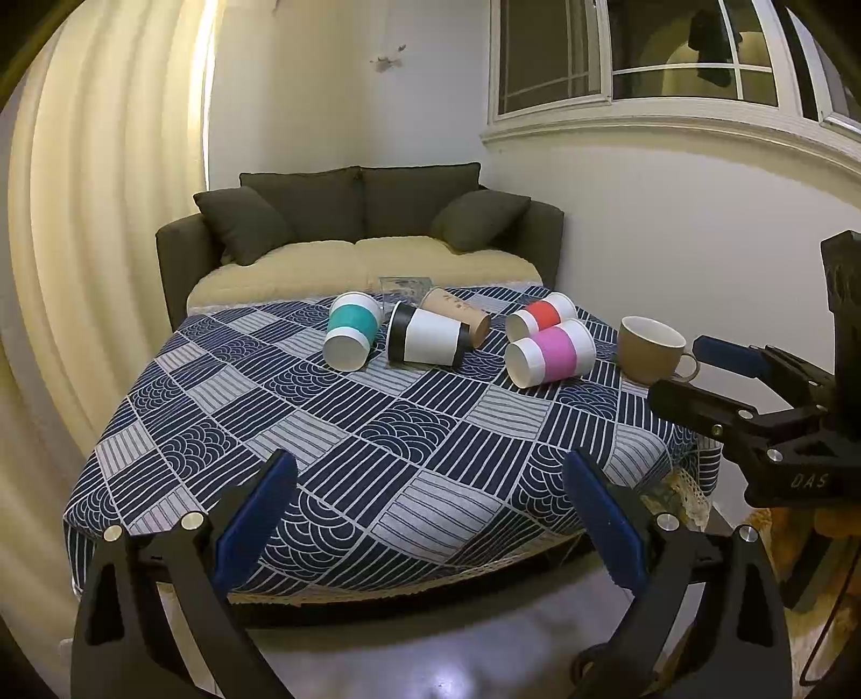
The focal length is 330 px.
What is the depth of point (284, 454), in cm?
10.1
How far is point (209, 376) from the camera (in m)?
0.364
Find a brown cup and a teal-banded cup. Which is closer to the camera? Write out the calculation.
Brown cup: pixel (437, 301), depth ≈ 44.6 cm
Teal-banded cup: pixel (354, 314), depth ≈ 39.6 cm
Comparison: 39.6 < 44.6
Closer to the camera: teal-banded cup
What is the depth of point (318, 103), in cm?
110.8
